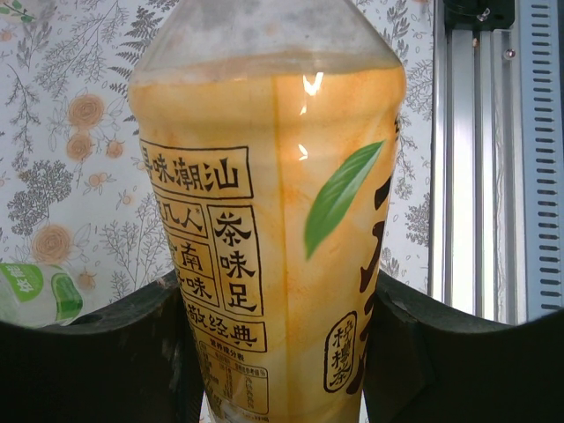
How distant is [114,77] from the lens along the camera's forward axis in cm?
38.0

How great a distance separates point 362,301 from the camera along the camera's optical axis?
9.0 cm

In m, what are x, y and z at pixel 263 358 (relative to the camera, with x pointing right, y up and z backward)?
(-0.004, -0.037, -0.086)

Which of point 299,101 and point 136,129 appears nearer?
point 299,101

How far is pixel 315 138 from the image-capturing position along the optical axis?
6.4 cm

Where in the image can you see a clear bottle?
(40, 295)

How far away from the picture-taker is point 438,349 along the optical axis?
6.4 centimetres

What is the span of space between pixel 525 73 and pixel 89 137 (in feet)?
1.55

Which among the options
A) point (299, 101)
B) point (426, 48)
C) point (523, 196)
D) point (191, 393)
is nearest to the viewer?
point (299, 101)

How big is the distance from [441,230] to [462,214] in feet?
0.09

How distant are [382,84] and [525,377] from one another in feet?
0.17

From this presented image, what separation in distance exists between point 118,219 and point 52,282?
0.09 metres

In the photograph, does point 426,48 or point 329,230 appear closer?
point 329,230

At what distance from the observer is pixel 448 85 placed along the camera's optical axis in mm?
366

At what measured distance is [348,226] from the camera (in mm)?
75

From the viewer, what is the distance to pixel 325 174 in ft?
0.22

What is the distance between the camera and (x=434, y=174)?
0.35 meters

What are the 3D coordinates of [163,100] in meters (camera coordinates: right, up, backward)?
(-0.021, 0.021, -0.063)
